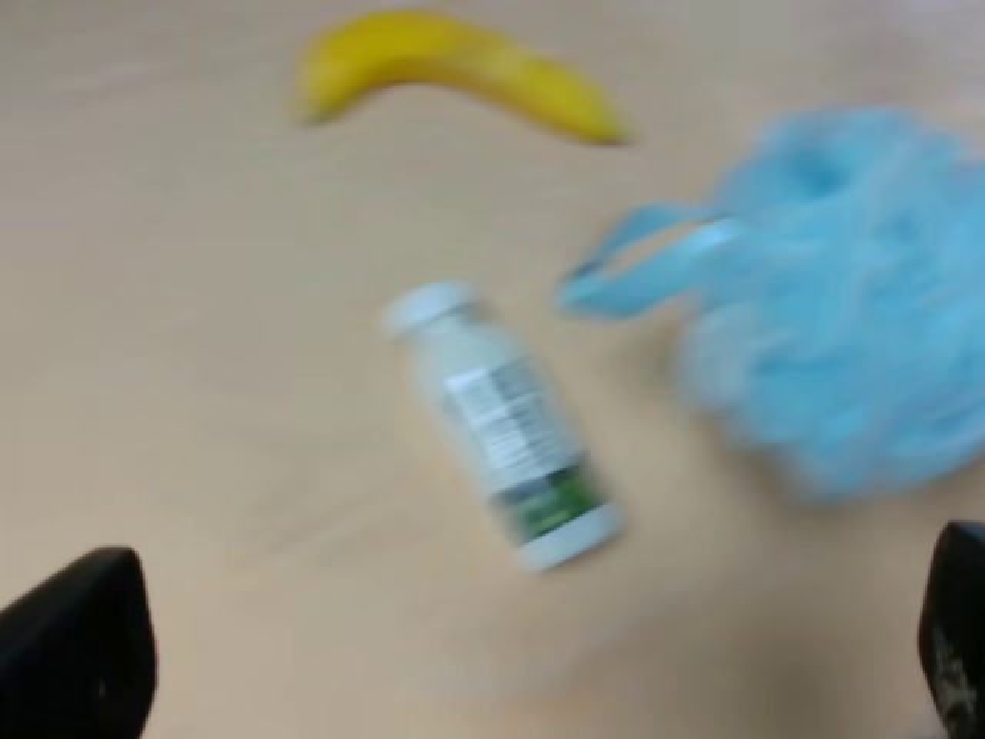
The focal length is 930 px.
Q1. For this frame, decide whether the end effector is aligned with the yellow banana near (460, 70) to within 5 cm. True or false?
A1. true

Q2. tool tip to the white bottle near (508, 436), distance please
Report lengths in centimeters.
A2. 30.4

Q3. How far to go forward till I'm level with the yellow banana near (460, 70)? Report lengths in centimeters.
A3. 44.7

